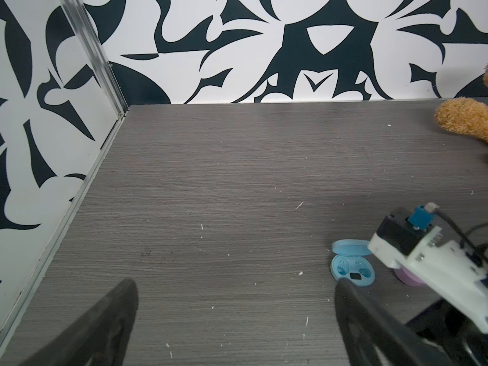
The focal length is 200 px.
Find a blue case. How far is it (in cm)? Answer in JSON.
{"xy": [348, 266], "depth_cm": 30.4}
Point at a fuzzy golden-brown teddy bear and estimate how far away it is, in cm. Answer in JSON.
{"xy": [464, 116], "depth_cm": 46.5}
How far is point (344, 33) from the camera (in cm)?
52.2
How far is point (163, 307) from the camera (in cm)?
29.1
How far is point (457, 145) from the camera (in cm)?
48.2
